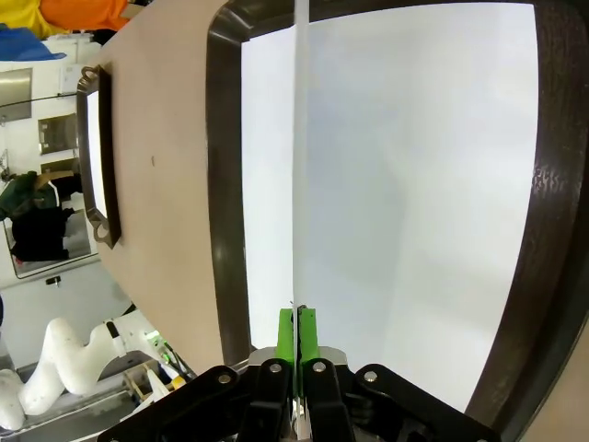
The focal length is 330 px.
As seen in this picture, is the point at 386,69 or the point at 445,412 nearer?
the point at 445,412

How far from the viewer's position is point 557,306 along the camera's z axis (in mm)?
129

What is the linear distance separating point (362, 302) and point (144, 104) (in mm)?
412

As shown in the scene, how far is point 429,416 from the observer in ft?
0.25

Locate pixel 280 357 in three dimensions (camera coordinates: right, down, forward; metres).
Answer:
(-0.005, 0.045, 0.112)

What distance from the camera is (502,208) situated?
0.14 meters

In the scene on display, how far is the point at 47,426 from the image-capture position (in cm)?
266.3

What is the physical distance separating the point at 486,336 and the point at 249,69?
25.9 cm

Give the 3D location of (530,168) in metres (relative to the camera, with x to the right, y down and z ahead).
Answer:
(0.113, -0.030, 0.131)

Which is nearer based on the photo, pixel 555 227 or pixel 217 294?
pixel 555 227

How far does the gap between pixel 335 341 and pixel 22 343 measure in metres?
5.20

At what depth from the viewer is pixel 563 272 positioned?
12.6 cm

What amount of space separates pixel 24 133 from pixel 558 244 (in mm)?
4708

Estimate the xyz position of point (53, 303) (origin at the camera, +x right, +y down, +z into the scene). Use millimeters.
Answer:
(-3390, 1018, 3713)

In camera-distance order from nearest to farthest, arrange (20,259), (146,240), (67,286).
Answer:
(146,240)
(20,259)
(67,286)

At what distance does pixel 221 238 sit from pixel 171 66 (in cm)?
22.7

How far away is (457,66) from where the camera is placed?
5.65 inches

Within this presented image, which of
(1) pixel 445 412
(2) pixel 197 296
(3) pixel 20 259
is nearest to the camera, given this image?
(1) pixel 445 412

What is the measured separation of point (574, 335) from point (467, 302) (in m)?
0.07

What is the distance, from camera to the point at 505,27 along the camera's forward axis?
11.8cm

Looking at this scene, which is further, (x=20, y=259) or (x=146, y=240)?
(x=20, y=259)

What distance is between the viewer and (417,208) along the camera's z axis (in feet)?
0.60

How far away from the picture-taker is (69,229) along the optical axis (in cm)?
378.6
